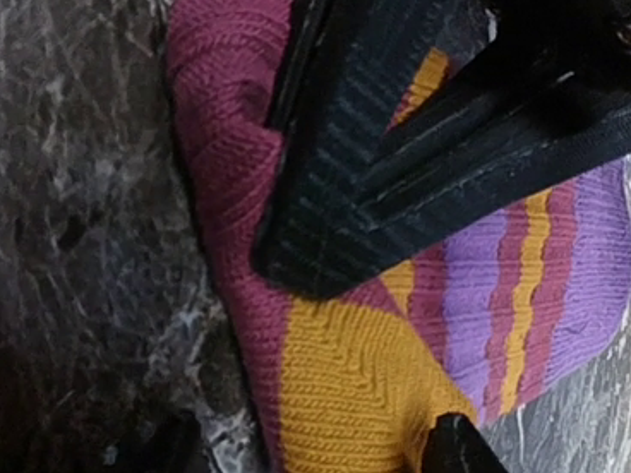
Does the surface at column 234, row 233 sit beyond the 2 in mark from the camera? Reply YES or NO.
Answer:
YES
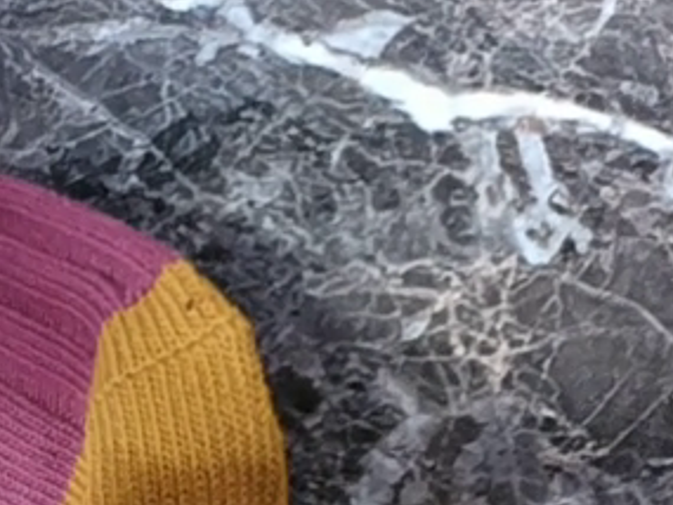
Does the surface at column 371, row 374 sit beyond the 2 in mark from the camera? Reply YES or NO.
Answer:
YES
